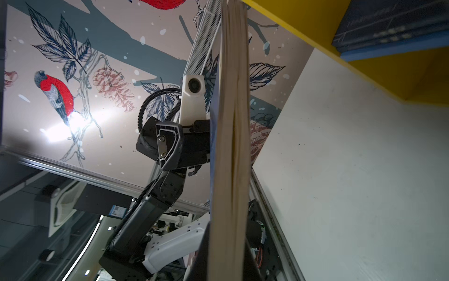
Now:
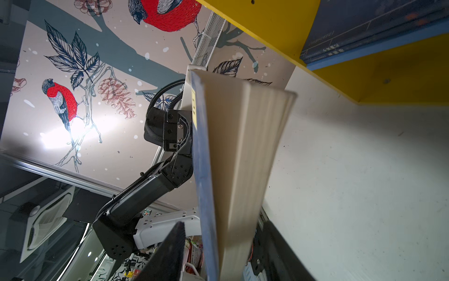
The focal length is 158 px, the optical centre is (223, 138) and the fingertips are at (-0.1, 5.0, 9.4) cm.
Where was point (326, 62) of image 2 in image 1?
[374, 52]
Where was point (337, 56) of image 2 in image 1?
[398, 44]
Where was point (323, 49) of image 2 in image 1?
[375, 33]
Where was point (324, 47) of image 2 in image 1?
[376, 31]
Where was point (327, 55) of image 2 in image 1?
[379, 43]
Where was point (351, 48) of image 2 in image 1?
[429, 32]
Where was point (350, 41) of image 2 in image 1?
[430, 22]
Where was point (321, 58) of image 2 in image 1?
[366, 46]
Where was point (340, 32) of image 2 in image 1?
[407, 7]
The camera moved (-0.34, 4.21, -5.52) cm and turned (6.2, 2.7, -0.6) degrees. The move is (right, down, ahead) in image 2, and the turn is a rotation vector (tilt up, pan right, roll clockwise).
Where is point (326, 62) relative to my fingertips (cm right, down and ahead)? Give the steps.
In image 1: (374, 52)
Lens distortion: small
Corrected for the turn = (374, 52) rotated by (-6.2, -2.7, 0.6) degrees = (354, 77)
Shift in x = 354 - 326 = 28 px
Pixels from centre = 354 - 223 = 131 px
Depth = (focal length · move right - pixels from centre · move ahead) / shift = (158 · (-0.34) - 131 · (-5.52)) / 28 = (-53.72 - (-723.12)) / 28 = 669.4 / 28 = 23.9 cm
Right of the camera ≈ 15.6 cm
Down from the camera ≈ -10.7 cm
From the fingertips = (right, down, depth) - fingertips = (15.6, -10.7, 23.9) - (-0.1, 5.0, 9.4) = (15.7, -15.7, 14.5) cm
Would the fingertips close on that exact spot? no
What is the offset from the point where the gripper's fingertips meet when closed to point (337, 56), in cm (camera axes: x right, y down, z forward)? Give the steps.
In image 1: (398, 44)
Lens distortion: small
Corrected for the turn = (398, 44) rotated by (-6.2, -2.7, 0.6) degrees = (375, 71)
Shift in x = 375 - 337 = 38 px
Pixels from centre = 375 - 223 = 152 px
Depth = (focal length · move right - pixels from centre · move ahead) / shift = (158 · (-0.34) - 152 · (-5.52)) / 38 = (-53.72 - (-839.04)) / 38 = 785.32 / 38 = 20.7 cm
Right of the camera ≈ 15.0 cm
Down from the camera ≈ -10.1 cm
From the fingertips = (right, down, depth) - fingertips = (15.0, -10.1, 20.7) - (-0.1, 5.0, 9.4) = (15.1, -15.1, 11.3) cm
Would the fingertips close on that exact spot? no
